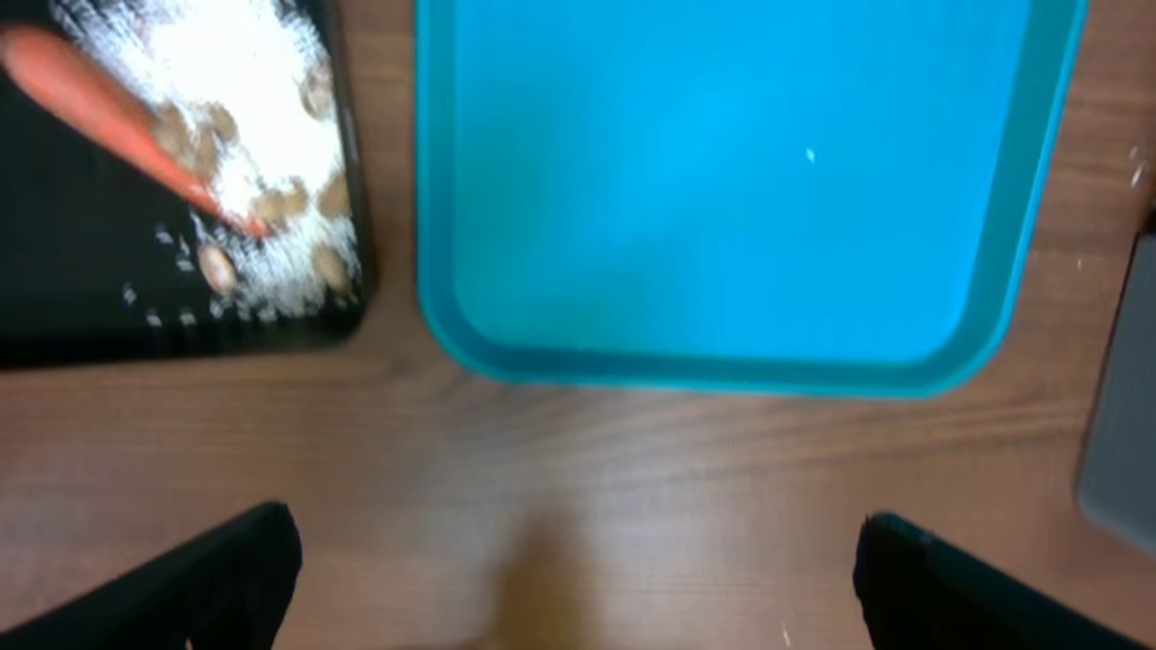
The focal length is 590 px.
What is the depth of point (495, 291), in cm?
30.2
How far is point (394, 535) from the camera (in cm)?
33.7
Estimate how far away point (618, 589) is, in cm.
35.1
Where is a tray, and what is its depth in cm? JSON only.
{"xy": [732, 177], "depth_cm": 29.1}
